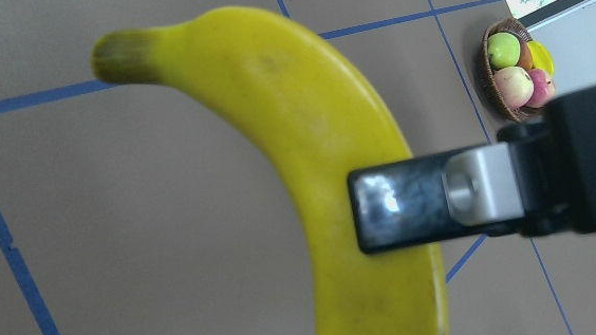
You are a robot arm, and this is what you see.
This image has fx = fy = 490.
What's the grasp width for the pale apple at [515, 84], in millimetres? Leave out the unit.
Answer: 65
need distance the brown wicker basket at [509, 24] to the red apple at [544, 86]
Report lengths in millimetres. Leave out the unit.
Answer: 165
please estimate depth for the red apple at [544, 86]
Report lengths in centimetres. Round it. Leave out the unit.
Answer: 102
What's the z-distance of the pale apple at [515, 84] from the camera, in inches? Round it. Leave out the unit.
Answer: 37
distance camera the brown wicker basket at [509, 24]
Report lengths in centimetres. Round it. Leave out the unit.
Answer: 108
